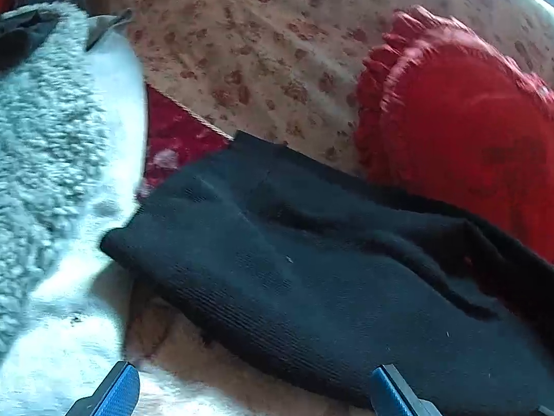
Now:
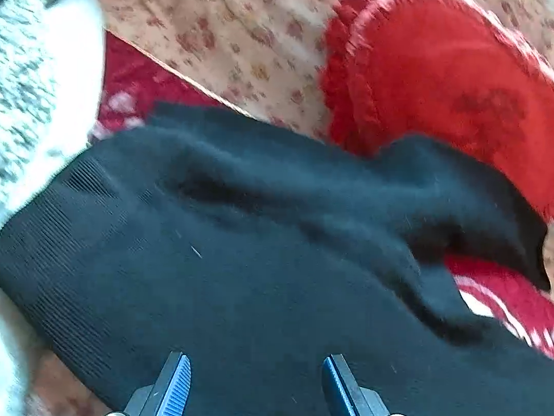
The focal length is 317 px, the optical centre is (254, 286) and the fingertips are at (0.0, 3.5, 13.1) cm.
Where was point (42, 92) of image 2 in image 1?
[90, 145]
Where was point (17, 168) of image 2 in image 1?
[66, 223]
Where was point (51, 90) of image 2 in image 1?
[99, 143]
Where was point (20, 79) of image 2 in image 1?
[67, 129]
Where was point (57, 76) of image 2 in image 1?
[105, 129]
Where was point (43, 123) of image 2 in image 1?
[91, 177]
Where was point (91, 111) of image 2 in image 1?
[137, 168]
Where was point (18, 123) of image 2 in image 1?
[65, 175]
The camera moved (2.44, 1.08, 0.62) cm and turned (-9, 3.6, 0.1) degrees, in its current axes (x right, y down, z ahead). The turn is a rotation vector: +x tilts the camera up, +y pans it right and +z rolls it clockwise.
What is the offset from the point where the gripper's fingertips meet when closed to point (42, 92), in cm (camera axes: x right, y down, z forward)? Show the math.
In image 1: (90, 145)
Lens distortion: too large to triangulate
Depth by eye ≈ 16.2 cm
Right of the camera ≈ -15.7 cm
Down from the camera ≈ -14.4 cm
Offset = (right, down, depth) - fingertips = (-15.7, -14.4, 16.2) - (0.0, 3.5, 13.1) = (-15.7, -17.9, 3.1) cm
Between the fingers? no
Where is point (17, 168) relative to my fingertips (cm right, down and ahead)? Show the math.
In image 1: (66, 223)
Lens distortion: too large to triangulate
Depth by eye ≈ 15.8 cm
Right of the camera ≈ -16.0 cm
Down from the camera ≈ -8.0 cm
Offset = (right, down, depth) - fingertips = (-16.0, -8.0, 15.8) - (0.0, 3.5, 13.1) = (-16.0, -11.5, 2.7) cm
Between the fingers? no
